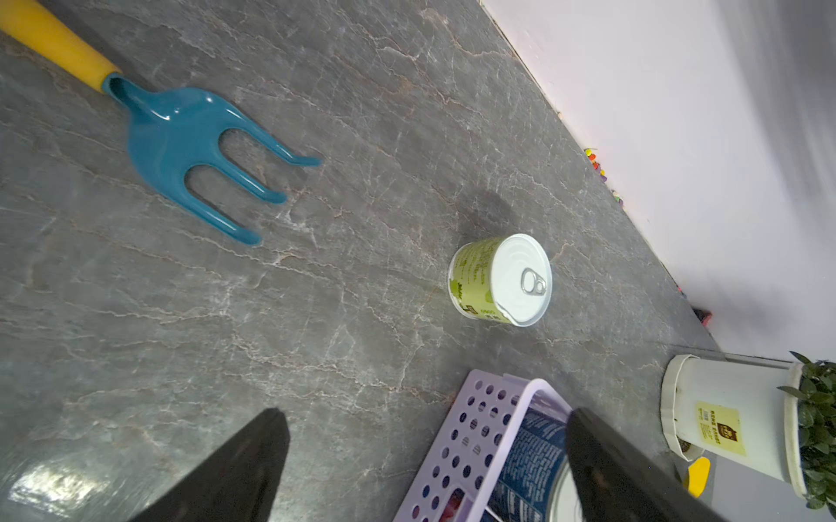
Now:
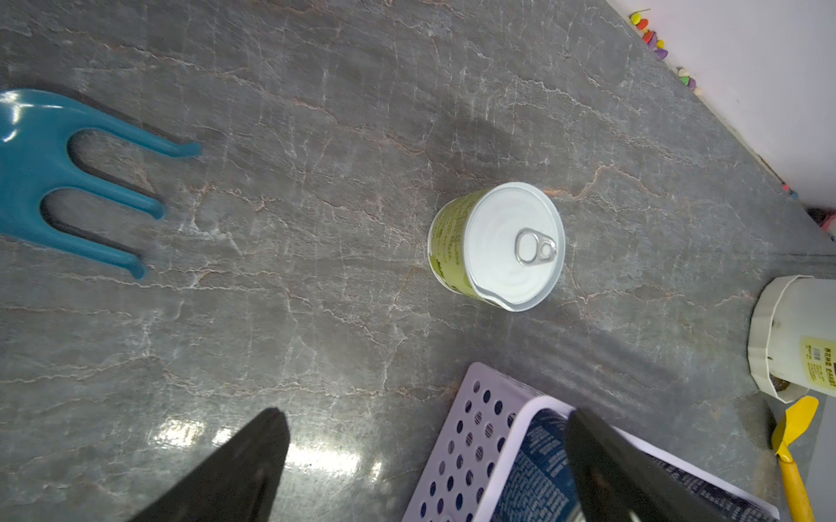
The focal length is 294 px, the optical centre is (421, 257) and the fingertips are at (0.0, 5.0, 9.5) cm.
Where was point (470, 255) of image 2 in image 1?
[495, 276]
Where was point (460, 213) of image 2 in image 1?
[484, 249]
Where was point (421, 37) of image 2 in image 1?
[462, 128]
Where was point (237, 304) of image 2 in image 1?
[304, 287]
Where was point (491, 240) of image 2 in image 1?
[507, 270]
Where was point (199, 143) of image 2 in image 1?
[313, 158]
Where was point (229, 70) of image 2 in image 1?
[338, 115]
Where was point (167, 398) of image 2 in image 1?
[228, 357]
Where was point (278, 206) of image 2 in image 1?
[350, 217]
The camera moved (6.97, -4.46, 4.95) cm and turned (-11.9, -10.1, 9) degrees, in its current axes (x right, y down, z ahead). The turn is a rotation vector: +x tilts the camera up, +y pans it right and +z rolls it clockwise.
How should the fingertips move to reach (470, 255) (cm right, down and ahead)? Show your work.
In image 1: (495, 276)
Lens distortion: small
Corrected for the turn = (495, 276) rotated by (11.9, 10.1, -9) degrees = (552, 197)
Parallax in x = 552 - 470 = 82 px
Pixels from centre = 552 - 421 = 131 px
Depth = (focal length * move right - pixels from centre * move ahead) / parallax = (294 * 6.97 - 131 * 4.95) / 82 = (2049.18 - 648.45) / 82 = 1400.73 / 82 = 17.1 cm
Right of the camera = (x - centre x) * depth / focal length = (470 - 421) * 17.1 / 294 = 2.9 cm
Down from the camera = (y - centre y) * depth / focal length = (255 - 257) * 17.1 / 294 = -0.1 cm
Offset = (right, down, depth) - fingertips = (2.9, -0.1, 17.1) - (0.0, 5.0, 9.5) = (2.9, -5.1, 7.6) cm
Would closing now pinch that exact spot? no
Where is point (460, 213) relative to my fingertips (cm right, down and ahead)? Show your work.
In image 1: (484, 249)
Lens distortion: small
Corrected for the turn = (484, 249) rotated by (11.9, 10.1, -9) degrees = (537, 169)
Parallax in x = 537 - 460 = 77 px
Pixels from centre = 537 - 421 = 116 px
Depth = (focal length * move right - pixels from centre * move ahead) / parallax = (294 * 6.97 - 116 * 4.95) / 77 = (2049.18 - 574.2) / 77 = 1474.98 / 77 = 19.2 cm
Right of the camera ≈ 2.5 cm
Down from the camera ≈ -2.7 cm
Offset = (right, down, depth) - fingertips = (2.5, -2.7, 19.2) - (0.0, 5.0, 9.5) = (2.5, -7.7, 9.7) cm
Would closing now pinch that exact spot? no
